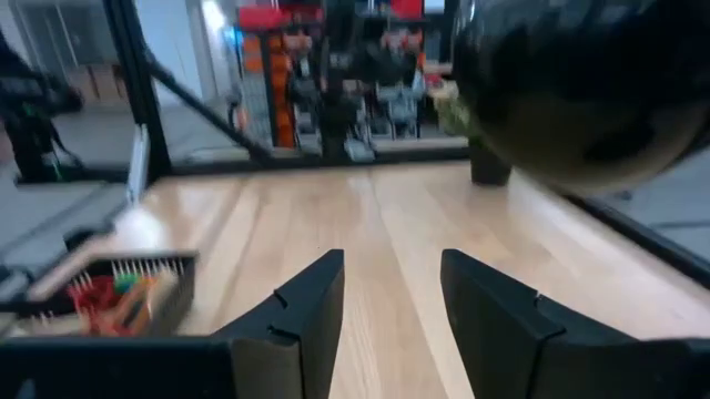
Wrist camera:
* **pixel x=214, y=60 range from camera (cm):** 483.7
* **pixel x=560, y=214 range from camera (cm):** 53.3
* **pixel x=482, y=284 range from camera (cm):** 8.0
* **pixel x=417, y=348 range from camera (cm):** 30.9
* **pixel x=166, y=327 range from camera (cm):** 31.0
